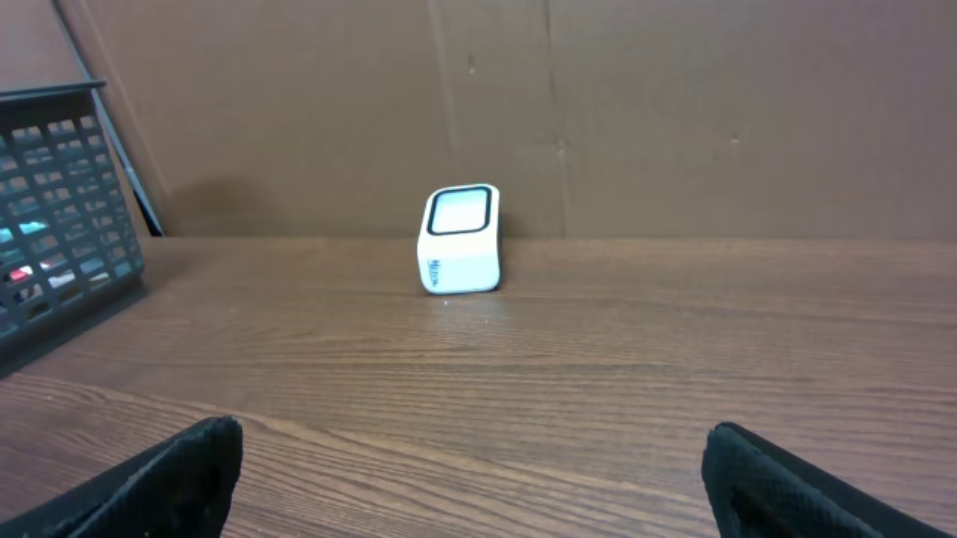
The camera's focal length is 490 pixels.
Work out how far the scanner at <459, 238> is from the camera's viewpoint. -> 20.9 in
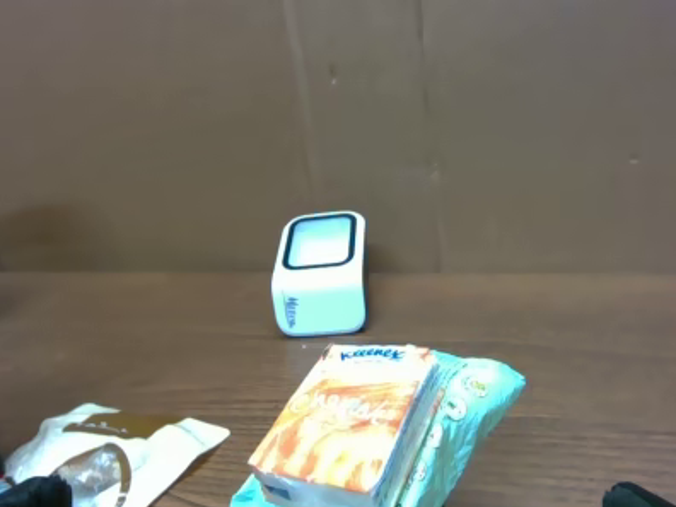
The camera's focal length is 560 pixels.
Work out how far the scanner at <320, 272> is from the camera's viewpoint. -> 20.9 in
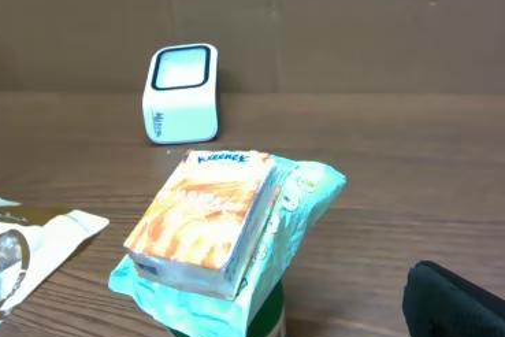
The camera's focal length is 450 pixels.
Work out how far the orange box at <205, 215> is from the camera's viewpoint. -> 8.2 in
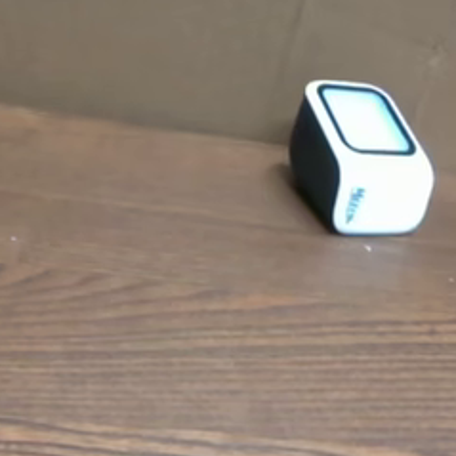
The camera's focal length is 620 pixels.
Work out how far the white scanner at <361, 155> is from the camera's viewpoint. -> 19.2 in
